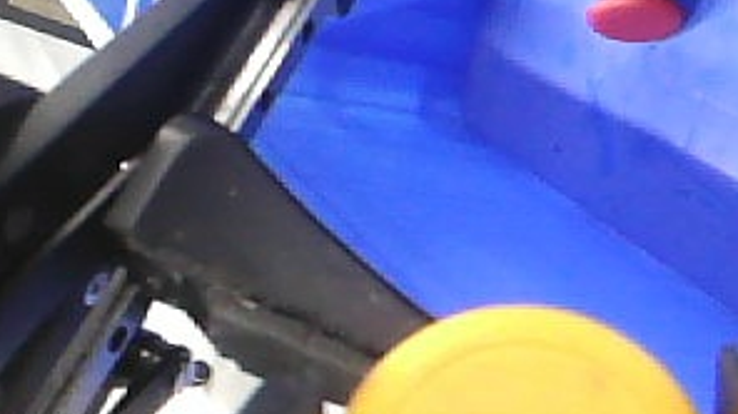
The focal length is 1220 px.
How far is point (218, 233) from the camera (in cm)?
16.9
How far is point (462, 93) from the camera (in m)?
0.620
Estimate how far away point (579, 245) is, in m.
0.477
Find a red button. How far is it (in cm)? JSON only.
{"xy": [637, 13], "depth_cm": 46.7}
